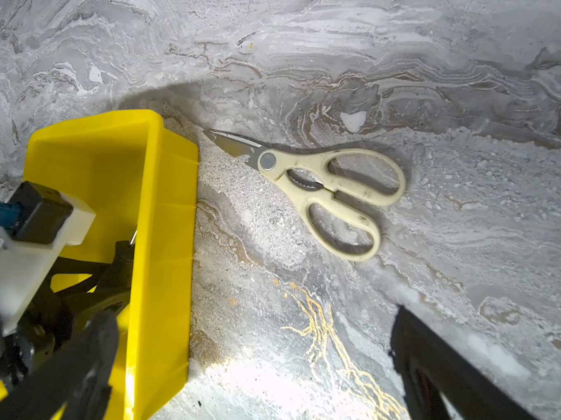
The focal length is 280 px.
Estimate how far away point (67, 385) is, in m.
0.069
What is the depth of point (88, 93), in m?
0.390
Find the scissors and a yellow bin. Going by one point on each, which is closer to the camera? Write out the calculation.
Scissors: at (273, 162), depth ≈ 25.4 cm
Yellow bin: at (110, 159), depth ≈ 34.2 cm
Comparison: 25.4 < 34.2
Closer: scissors
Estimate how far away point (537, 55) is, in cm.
19.7
